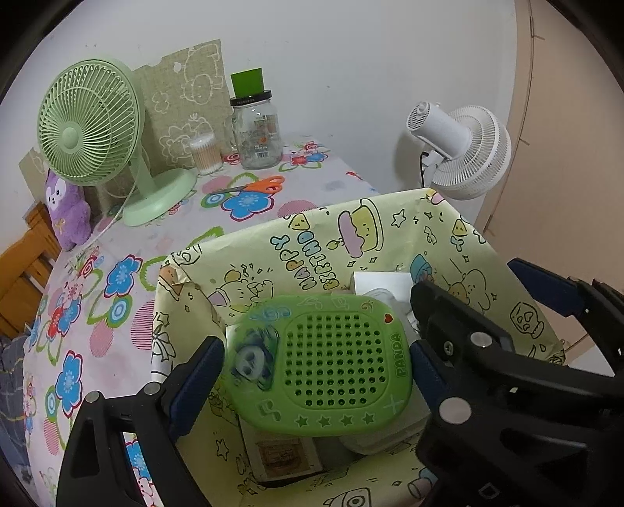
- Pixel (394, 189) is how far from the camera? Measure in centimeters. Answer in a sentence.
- Pixel (394, 189) is at a depth of 75.8 cm.
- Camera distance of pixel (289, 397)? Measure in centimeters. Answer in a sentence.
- Pixel (289, 397) has a depth from the camera of 9.3 cm.
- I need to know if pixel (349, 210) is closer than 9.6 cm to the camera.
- no
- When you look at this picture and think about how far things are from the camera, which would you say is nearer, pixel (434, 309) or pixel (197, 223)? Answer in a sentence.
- From the camera's viewpoint, the closer of pixel (434, 309) and pixel (197, 223) is pixel (434, 309).
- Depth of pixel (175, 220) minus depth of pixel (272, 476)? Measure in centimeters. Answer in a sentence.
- The additional distance from the camera to pixel (175, 220), beyond pixel (272, 476), is 22.1 cm.
